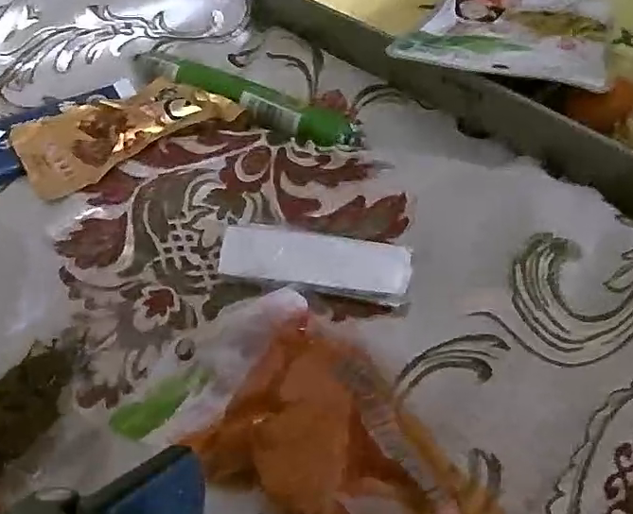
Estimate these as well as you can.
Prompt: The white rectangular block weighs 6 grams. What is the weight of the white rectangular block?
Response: 6 grams

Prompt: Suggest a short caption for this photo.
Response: Small items scattered on a floral cloth

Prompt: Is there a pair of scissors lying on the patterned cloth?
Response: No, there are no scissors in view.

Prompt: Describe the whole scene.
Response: Several small items lie on a pale cloth with a dark red and grey floral pattern, including a green cylindrical item, a shiny gold wrapper, a white rectangular block and an orange plastic packet. The edge of a grey tray-like container with more items crosses the upper right. A dark blue and black object pokes in at the bottom left.

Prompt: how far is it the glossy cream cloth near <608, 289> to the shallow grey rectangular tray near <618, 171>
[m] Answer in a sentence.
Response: It comes to 0.055 m.

